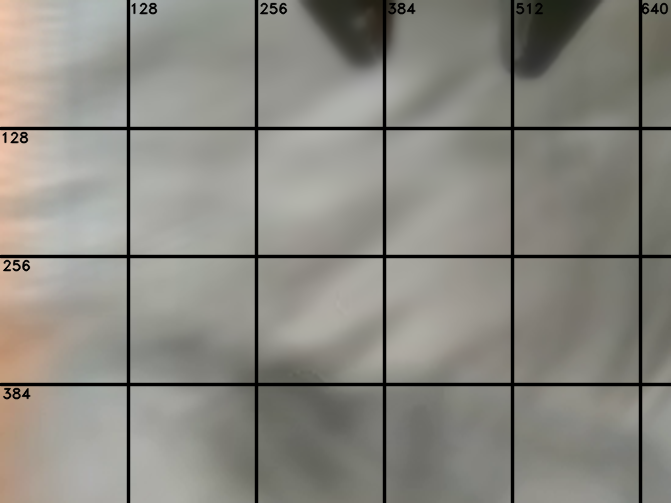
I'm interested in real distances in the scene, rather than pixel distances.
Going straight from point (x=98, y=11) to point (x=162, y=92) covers 29mm.
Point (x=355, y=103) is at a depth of 234mm.
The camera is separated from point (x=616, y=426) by 233mm.
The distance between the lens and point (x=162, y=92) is 250mm.
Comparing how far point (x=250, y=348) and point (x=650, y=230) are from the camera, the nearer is point (x=650, y=230).
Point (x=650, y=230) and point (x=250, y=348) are 131mm apart.
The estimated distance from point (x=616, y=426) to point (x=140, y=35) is 185mm.
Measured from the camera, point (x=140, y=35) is 248mm away.
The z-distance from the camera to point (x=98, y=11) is 250mm.
